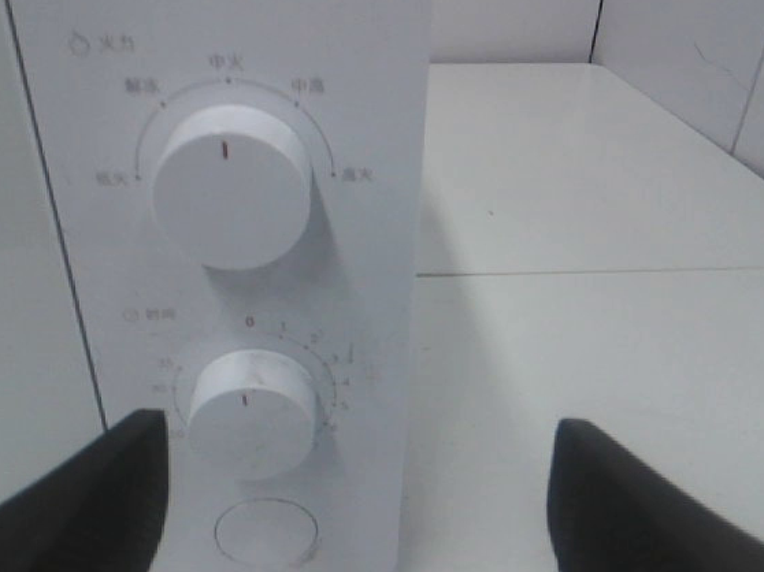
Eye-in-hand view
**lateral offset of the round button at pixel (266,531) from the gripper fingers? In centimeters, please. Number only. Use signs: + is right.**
-3.2

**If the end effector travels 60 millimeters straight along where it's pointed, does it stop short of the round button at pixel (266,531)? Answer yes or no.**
Yes

